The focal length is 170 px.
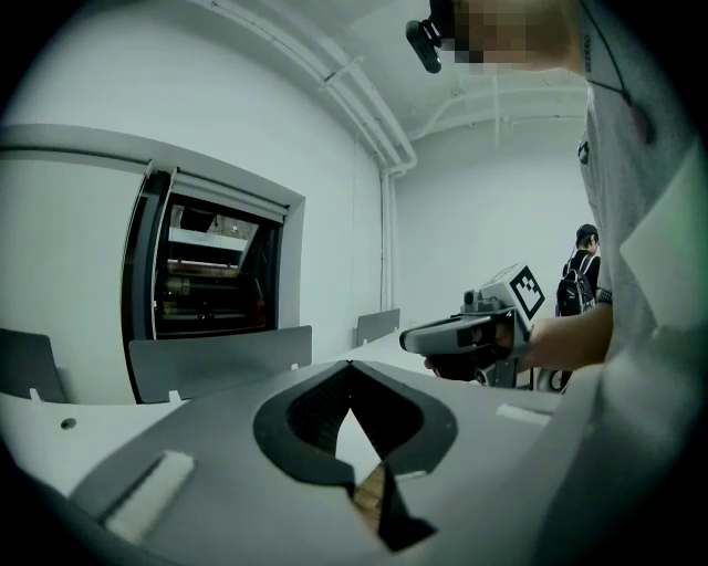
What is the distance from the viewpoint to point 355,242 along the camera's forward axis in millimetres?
1431

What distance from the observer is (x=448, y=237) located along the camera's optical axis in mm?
1723

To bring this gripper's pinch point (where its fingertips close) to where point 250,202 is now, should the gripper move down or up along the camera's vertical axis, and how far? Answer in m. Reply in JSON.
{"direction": "up", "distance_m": 0.516}

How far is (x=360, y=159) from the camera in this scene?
5.124ft

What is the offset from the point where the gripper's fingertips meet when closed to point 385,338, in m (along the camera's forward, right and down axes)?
(1.364, 0.308, 0.495)

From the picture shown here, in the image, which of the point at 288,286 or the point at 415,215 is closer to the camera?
the point at 288,286

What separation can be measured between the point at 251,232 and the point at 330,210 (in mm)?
576

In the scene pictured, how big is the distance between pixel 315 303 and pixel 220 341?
0.585m

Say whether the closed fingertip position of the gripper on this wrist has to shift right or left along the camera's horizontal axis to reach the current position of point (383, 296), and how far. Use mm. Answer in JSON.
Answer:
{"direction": "right", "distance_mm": 351}

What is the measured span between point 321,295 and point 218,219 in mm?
818

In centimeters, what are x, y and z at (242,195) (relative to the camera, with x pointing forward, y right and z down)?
(80.8, -63.0, -49.3)

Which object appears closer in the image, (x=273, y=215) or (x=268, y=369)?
(x=268, y=369)

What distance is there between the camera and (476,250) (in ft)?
5.087

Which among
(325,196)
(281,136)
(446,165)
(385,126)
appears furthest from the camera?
(446,165)

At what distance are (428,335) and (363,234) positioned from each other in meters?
1.451

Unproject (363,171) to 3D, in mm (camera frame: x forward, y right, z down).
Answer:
(1603, 130, -1160)

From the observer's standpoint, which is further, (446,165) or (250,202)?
(446,165)

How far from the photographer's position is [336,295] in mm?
1203

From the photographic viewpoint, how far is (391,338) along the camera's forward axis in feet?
4.847

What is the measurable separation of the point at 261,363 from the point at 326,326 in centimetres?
51.1

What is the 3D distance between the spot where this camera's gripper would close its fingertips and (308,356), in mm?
875

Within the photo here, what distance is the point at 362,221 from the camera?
1.538 m

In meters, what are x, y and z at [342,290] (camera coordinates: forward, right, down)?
(1.259, -0.068, 0.080)

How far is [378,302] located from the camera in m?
1.772

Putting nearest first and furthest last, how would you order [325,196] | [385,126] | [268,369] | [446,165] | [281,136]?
[268,369] → [281,136] → [325,196] → [385,126] → [446,165]

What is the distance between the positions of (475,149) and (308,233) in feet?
7.801

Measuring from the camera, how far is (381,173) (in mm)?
1927
